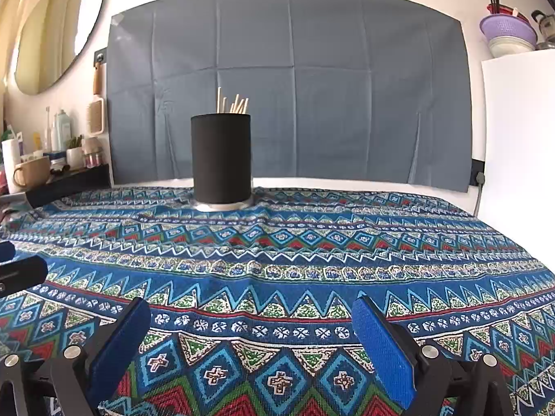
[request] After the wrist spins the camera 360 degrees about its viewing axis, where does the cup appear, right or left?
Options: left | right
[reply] left
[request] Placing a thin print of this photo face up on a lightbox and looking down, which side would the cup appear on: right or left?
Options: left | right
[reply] left
